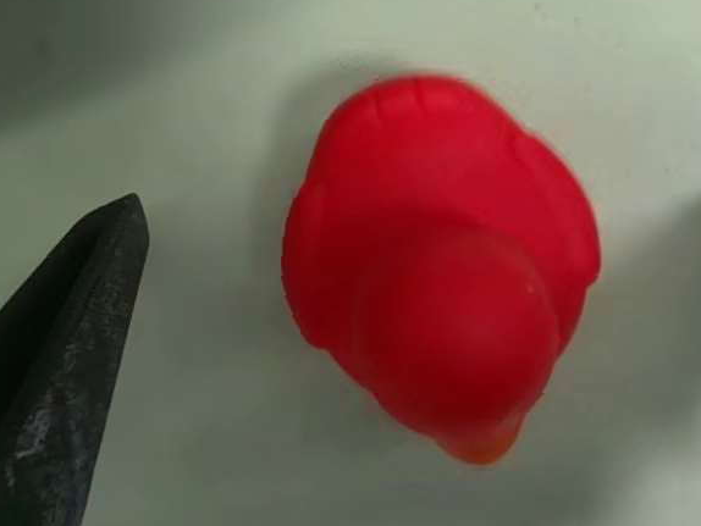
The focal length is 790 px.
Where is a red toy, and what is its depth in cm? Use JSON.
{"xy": [441, 248], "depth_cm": 10.1}
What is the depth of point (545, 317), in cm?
10.1
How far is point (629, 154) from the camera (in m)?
0.129
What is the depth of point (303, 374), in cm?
13.6
